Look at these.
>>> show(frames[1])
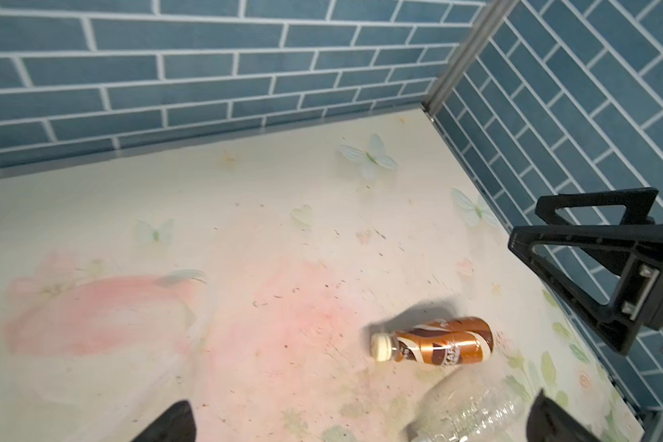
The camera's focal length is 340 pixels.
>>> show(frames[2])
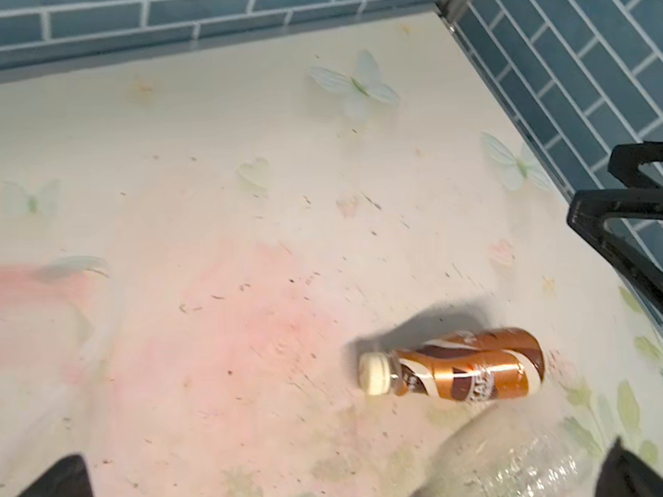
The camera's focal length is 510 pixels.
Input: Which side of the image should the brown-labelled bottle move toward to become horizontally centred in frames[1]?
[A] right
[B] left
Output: [B]
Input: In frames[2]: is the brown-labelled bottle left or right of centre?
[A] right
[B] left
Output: [A]
